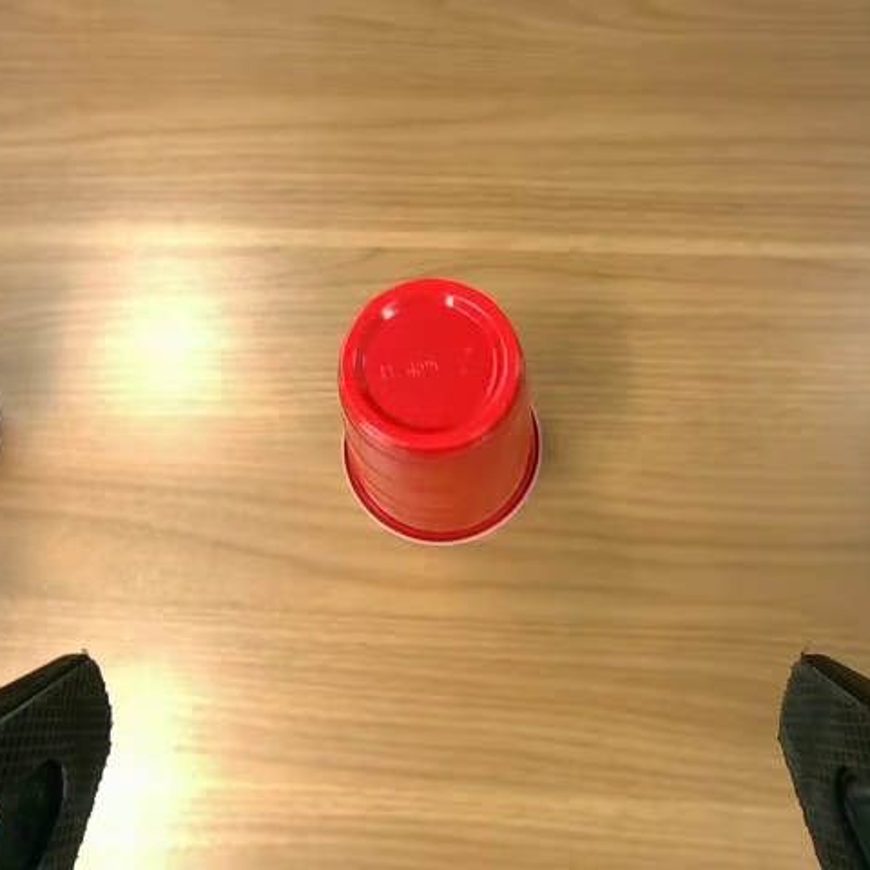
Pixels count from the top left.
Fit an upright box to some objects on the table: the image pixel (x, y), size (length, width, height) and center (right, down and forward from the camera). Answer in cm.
1. red plastic cup: [443, 432], [7.7, 7.6, 11.3], [0.1, 0.3, 28.9] cm

